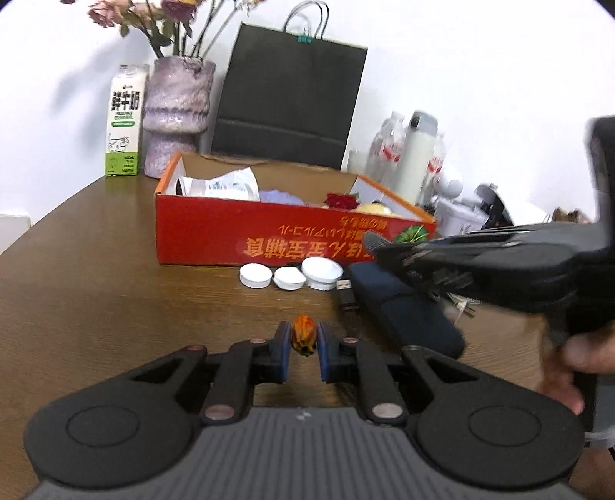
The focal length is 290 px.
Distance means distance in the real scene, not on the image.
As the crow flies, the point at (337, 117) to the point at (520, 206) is 64.2 centimeters.
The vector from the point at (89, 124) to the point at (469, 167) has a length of 102.3 centimeters.
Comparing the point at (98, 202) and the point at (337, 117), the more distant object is the point at (337, 117).
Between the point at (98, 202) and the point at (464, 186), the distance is 89.3 centimeters.
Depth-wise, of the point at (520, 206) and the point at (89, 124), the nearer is the point at (89, 124).
